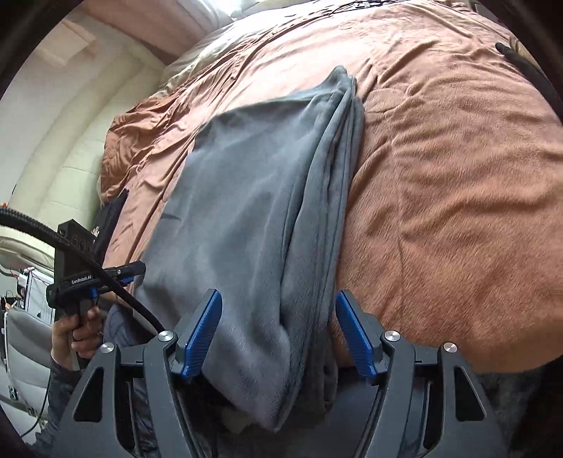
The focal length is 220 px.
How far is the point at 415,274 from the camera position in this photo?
0.364ft

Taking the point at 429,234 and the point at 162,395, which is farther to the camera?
the point at 429,234

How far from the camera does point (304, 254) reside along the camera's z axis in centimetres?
12.4

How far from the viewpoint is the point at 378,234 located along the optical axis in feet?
0.435

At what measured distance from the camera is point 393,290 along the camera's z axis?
0.116 m

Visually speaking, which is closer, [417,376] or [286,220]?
[417,376]

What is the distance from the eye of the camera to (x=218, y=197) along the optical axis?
0.208 meters

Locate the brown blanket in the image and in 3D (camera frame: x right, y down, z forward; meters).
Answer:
(457,175), at (0.120, -0.040, 0.108)

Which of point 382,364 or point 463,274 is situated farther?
point 463,274

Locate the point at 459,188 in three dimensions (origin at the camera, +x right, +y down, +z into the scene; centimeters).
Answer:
(11.7, -3.1, 10.6)

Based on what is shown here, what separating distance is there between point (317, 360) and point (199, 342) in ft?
0.219

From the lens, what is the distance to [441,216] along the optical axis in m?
0.112

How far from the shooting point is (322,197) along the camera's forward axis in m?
0.134

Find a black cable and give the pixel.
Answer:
(528, 74)

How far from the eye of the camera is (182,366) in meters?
0.064

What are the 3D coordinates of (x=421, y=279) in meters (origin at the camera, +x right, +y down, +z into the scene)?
(0.083, 0.026, 0.108)

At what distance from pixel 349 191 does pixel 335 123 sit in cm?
5.6

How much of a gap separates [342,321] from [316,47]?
0.430 metres

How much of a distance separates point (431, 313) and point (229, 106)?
0.407 metres
